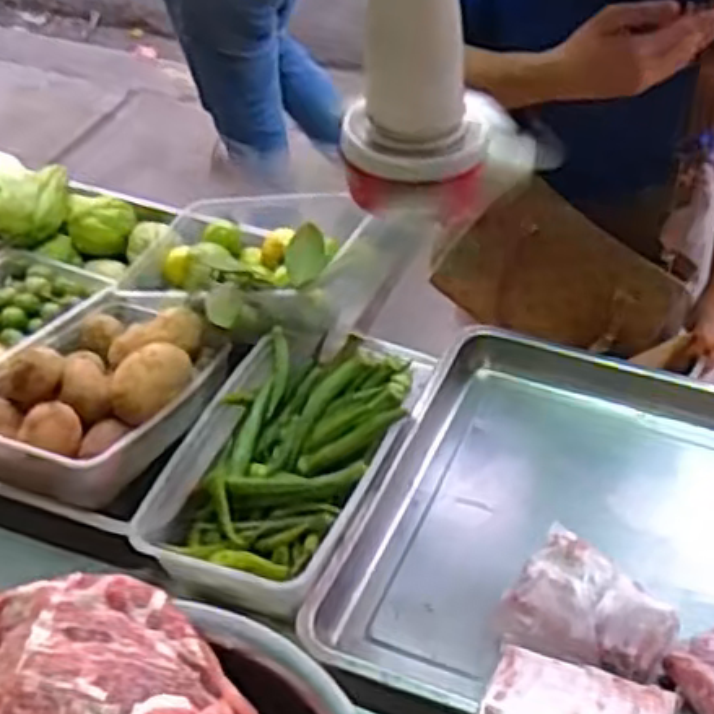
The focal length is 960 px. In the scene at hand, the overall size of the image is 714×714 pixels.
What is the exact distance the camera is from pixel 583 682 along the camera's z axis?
0.672m

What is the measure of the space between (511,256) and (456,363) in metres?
0.214

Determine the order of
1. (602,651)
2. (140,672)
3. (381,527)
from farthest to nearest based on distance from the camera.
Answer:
1. (381,527)
2. (602,651)
3. (140,672)

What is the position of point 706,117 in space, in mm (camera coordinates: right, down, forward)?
(346, -236, 913)

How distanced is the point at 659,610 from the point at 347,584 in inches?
9.97

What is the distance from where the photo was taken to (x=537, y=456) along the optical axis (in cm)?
90.1

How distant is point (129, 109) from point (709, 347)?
195.6cm

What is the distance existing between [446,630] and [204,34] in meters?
1.292

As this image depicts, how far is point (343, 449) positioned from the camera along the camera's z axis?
838 millimetres

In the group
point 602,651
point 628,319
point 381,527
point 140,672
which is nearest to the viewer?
point 140,672

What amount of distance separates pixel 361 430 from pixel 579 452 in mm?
224

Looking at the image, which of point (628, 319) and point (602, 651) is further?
point (628, 319)

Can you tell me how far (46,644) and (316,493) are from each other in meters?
0.272

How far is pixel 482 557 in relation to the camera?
0.833 metres

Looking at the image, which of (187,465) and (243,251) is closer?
(187,465)

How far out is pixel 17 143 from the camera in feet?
8.357

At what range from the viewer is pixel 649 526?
0.854 meters

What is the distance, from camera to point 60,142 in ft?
8.409

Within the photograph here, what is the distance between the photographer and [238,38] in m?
1.755

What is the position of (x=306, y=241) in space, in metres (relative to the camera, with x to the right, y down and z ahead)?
(-0.042, -0.105, 0.893)

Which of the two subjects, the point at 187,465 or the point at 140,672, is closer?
the point at 140,672

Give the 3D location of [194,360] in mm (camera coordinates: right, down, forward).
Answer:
(-147, 4, 922)

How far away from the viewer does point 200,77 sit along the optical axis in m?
1.809
